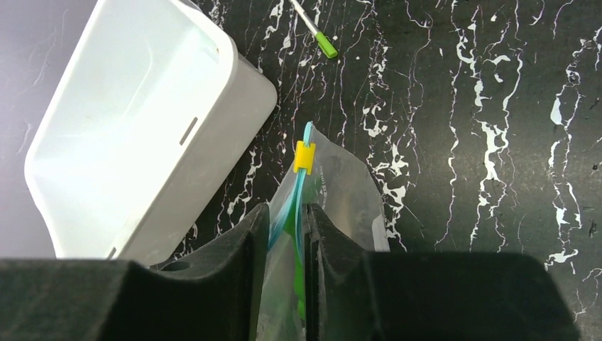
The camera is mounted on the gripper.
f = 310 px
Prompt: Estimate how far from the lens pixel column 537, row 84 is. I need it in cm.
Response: 30.7 cm

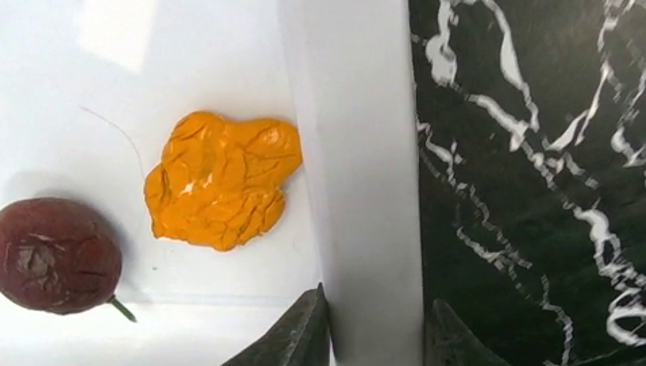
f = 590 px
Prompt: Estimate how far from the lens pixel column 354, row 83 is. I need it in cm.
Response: 10.7 cm

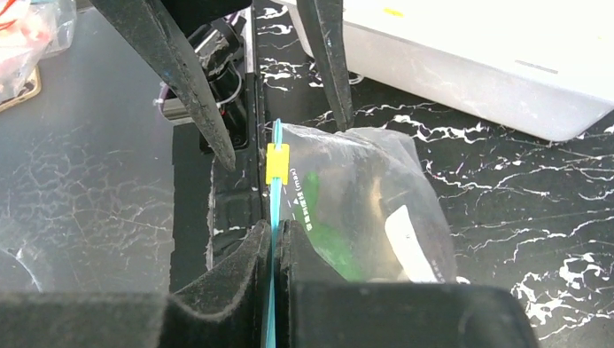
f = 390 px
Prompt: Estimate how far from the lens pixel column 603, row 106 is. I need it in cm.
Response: 36.3 cm

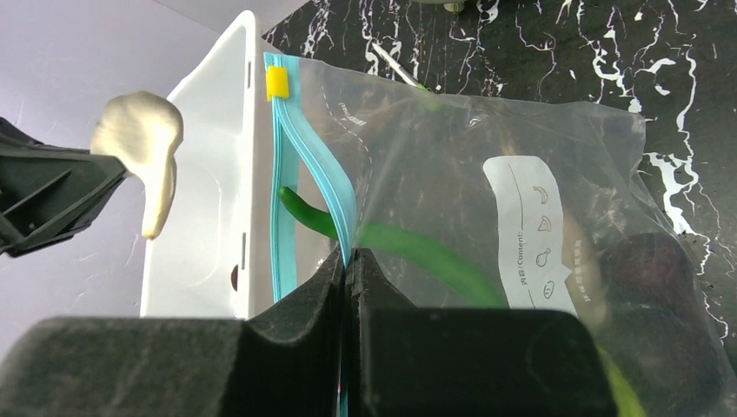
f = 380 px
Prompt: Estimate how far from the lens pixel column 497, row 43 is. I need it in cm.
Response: 38.1 cm

